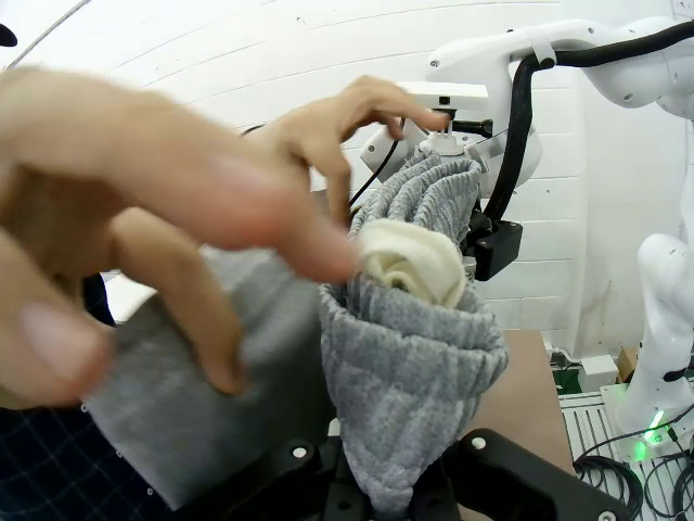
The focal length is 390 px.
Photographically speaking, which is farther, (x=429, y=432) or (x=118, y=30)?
(x=118, y=30)

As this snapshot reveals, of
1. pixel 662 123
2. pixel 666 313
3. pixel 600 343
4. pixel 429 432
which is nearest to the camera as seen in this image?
pixel 429 432

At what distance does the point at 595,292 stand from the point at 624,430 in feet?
3.77

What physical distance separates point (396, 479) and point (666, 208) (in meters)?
1.92

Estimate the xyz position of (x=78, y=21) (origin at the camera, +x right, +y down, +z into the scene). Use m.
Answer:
(-1.686, -1.533, 1.699)

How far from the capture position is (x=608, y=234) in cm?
146.4

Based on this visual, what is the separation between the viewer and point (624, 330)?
61.64 inches

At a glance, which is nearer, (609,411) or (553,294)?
(609,411)

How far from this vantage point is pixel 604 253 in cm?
149.7

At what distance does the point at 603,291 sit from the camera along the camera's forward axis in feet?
5.09

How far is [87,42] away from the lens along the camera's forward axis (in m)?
1.75

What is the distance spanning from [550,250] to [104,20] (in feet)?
8.94

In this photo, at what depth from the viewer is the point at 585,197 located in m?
1.46

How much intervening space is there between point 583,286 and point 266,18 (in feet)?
6.32

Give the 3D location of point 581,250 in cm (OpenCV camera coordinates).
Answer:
(106.0, -6.5, 154.7)

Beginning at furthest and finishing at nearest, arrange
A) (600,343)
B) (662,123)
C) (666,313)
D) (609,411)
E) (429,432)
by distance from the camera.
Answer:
(600,343) → (662,123) → (609,411) → (666,313) → (429,432)

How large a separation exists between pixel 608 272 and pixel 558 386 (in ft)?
1.86

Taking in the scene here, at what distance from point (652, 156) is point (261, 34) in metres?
1.85

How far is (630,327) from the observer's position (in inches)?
60.95

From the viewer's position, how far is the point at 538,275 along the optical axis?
1.68 meters

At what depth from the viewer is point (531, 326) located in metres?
1.78

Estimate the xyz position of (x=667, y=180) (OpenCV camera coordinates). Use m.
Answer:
(1.422, -0.372, 1.289)

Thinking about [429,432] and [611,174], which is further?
[611,174]
